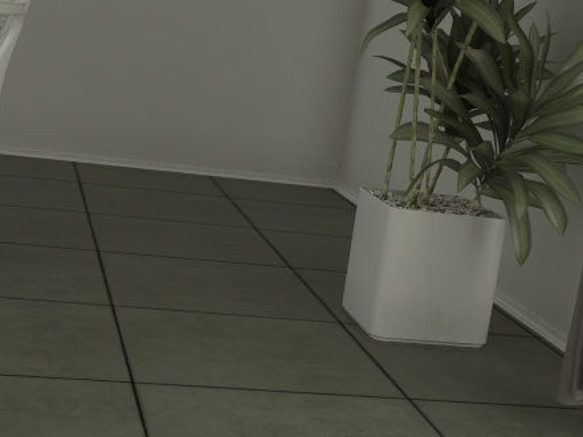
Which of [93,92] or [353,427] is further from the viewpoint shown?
[93,92]

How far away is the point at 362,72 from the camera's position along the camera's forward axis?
17.7ft

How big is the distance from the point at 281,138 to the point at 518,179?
2.63 metres

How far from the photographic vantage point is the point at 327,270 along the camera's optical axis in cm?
379

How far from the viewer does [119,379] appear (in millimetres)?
2480

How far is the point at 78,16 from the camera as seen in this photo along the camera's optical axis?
17.0ft

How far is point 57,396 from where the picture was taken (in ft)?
7.63

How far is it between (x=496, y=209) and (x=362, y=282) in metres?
0.81

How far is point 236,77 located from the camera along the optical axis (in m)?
5.39

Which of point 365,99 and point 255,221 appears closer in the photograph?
point 255,221

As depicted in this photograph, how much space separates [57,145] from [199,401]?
3073mm

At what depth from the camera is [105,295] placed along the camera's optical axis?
3.11 meters

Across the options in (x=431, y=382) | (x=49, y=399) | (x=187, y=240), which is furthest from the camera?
(x=187, y=240)

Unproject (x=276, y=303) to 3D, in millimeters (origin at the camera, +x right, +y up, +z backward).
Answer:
(-43, -239, -3282)

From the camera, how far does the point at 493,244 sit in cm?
306

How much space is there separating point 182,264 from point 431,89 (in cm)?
100

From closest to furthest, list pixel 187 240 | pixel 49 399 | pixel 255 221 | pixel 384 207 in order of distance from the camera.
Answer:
pixel 49 399 < pixel 384 207 < pixel 187 240 < pixel 255 221

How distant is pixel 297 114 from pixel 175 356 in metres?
2.93

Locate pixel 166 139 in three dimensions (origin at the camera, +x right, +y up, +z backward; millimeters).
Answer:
(-576, 363, -5375)

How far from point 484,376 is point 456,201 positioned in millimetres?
621

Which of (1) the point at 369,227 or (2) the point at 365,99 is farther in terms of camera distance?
(2) the point at 365,99

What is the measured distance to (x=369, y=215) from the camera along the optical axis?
3.17 meters

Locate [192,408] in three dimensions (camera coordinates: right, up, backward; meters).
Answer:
(-0.20, -0.38, -2.37)
